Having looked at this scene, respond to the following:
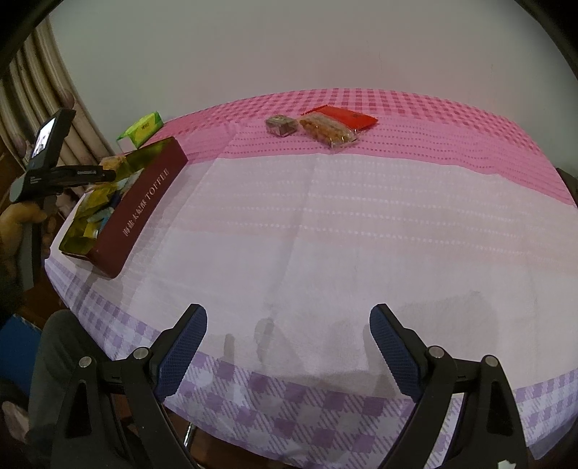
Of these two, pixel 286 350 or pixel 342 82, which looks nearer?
pixel 286 350

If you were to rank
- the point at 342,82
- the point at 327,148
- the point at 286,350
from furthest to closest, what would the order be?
the point at 342,82 > the point at 327,148 > the point at 286,350

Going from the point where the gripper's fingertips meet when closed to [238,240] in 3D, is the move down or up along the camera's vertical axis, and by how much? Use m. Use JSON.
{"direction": "up", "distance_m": 0.041}

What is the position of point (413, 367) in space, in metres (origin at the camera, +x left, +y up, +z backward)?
(-0.045, -0.044, -0.062)

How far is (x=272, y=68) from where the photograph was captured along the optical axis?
0.398 metres

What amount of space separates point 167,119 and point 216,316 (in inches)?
28.60

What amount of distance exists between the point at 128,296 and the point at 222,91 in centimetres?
54.8

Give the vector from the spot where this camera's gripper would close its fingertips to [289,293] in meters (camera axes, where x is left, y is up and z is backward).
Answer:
(0.000, 0.000, -0.033)

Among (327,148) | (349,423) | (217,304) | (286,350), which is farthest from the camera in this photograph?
(327,148)

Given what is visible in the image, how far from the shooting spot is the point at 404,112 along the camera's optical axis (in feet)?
0.962

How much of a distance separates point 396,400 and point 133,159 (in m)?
0.532

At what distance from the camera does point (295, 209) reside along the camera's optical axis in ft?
0.688

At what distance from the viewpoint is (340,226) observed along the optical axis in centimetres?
18.6

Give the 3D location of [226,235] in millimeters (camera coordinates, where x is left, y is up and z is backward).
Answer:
(60, 10, -210)

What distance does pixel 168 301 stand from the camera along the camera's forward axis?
0.592ft

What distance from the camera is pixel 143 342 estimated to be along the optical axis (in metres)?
0.159

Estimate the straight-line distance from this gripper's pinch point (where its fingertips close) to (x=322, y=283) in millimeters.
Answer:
41

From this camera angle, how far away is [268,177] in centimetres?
24.7

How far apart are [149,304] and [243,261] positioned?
0.108 meters

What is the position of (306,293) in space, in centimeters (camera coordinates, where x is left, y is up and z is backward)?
(-1.4, -3.5, -15.9)

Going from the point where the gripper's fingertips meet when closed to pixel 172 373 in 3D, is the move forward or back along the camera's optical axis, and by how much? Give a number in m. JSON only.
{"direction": "back", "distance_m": 0.063}

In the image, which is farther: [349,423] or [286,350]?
[286,350]

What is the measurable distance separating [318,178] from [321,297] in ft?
0.433

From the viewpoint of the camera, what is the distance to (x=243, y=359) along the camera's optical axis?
0.139m

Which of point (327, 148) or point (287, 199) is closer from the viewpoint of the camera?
point (287, 199)

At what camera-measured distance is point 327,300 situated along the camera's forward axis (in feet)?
0.501
